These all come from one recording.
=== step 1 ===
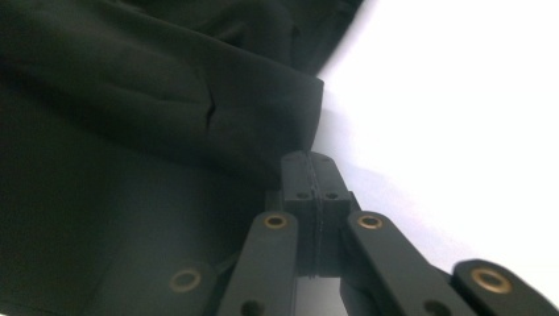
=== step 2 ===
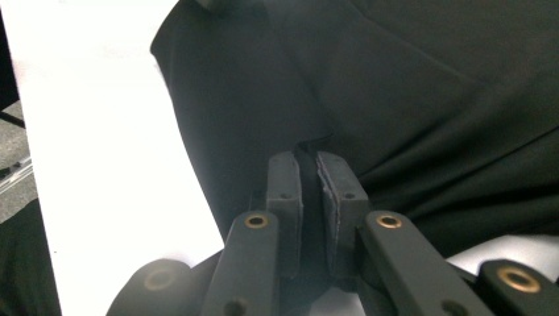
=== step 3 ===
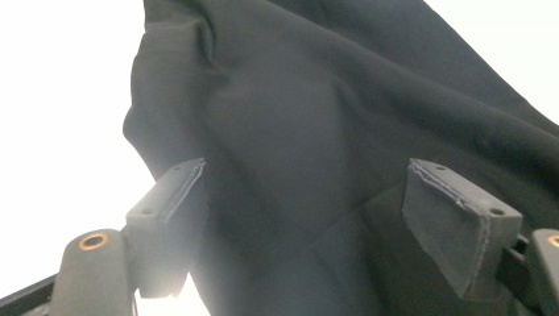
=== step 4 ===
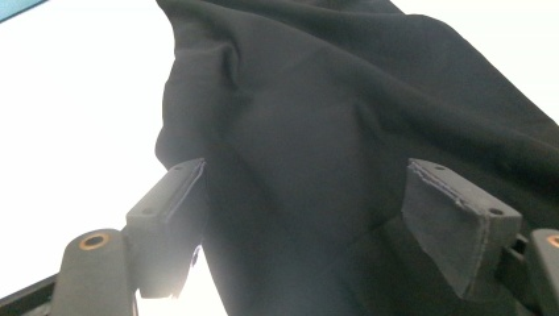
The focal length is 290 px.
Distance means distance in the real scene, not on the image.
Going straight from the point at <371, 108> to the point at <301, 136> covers 0.047 m.
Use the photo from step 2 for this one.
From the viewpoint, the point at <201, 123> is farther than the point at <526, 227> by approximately 0.072 m.
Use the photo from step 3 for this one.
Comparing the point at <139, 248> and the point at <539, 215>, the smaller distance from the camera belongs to the point at <139, 248>.
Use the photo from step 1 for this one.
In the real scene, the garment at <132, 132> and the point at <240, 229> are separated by 0.084 m, point to point.
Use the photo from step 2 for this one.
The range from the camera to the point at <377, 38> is 0.171 m.
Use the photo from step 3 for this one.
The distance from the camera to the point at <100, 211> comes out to 0.149 m.
